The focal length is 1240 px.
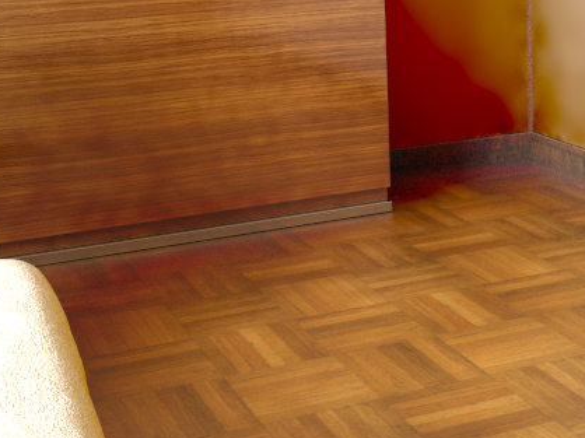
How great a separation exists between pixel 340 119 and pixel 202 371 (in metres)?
1.25

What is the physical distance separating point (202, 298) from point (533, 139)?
180 centimetres

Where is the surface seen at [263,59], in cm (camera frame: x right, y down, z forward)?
(-9, -48, 370)

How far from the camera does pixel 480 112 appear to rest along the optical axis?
451 cm

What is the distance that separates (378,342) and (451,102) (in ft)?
5.67

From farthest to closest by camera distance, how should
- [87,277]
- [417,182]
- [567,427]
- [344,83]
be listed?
[417,182]
[344,83]
[87,277]
[567,427]

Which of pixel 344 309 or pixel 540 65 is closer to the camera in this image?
pixel 344 309

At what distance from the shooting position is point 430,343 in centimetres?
290

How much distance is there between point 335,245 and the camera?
367 cm

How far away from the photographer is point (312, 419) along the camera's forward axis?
255cm

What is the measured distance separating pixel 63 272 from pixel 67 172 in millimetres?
281

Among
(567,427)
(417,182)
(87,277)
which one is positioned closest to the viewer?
(567,427)

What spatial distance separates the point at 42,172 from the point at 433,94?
1.53 metres

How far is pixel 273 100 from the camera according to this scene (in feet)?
12.3

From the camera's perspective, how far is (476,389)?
2641 mm

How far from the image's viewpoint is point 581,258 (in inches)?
135

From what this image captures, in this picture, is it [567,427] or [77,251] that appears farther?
[77,251]

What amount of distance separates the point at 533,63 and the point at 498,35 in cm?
18

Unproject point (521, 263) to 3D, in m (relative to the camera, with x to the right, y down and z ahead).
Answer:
(0.63, 0.12, 3.42)

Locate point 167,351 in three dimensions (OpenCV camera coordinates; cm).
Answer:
(-29, 31, 294)

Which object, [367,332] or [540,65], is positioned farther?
[540,65]

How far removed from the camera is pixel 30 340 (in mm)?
1752

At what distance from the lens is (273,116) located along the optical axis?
3.76 meters
